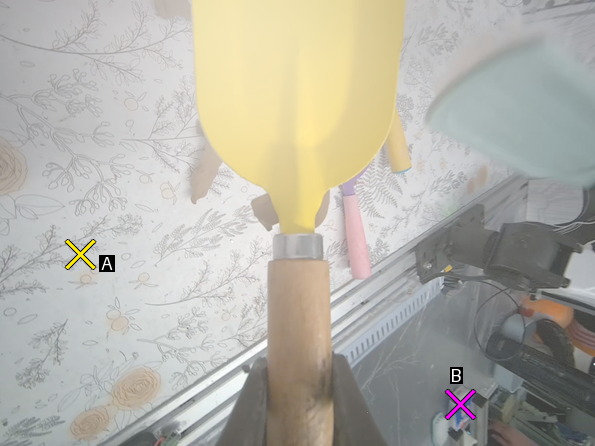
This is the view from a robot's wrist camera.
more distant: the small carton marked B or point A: the small carton marked B
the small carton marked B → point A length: 76.3 centimeters
